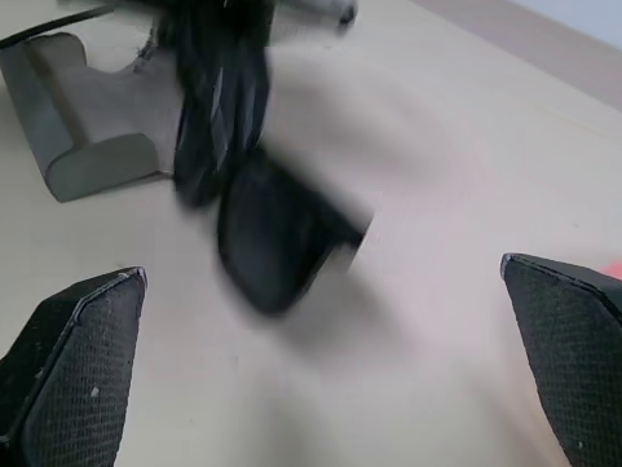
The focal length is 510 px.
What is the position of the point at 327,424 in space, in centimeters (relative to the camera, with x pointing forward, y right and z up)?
(19.2, 0.6, -7.3)

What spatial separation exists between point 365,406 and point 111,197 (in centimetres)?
17.1

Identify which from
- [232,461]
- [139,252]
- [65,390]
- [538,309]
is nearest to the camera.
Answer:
[65,390]

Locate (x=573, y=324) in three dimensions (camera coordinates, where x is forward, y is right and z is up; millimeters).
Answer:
(81, 41, -14)

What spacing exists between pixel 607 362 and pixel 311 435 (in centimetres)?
13.3

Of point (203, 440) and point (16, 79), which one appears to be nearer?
point (203, 440)

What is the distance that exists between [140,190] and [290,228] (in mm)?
141

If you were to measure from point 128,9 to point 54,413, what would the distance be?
0.200 metres

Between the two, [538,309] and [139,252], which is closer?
[538,309]

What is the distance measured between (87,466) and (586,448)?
7.3cm

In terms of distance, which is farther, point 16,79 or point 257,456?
point 16,79

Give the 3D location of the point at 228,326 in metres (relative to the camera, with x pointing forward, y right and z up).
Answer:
(0.216, -0.035, -0.040)

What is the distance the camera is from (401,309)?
24.4 cm

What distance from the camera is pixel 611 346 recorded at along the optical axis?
7.2cm

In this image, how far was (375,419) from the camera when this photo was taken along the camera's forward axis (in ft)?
0.647

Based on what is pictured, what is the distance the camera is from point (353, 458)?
0.183 meters

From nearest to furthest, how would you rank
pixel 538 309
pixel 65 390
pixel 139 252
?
pixel 65 390, pixel 538 309, pixel 139 252

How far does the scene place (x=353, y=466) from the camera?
0.181 meters

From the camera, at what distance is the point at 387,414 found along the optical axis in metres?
0.200

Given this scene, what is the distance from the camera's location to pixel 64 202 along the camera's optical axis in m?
0.259

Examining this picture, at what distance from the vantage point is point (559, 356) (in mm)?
85

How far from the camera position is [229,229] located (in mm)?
190

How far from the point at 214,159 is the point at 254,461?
0.360 feet
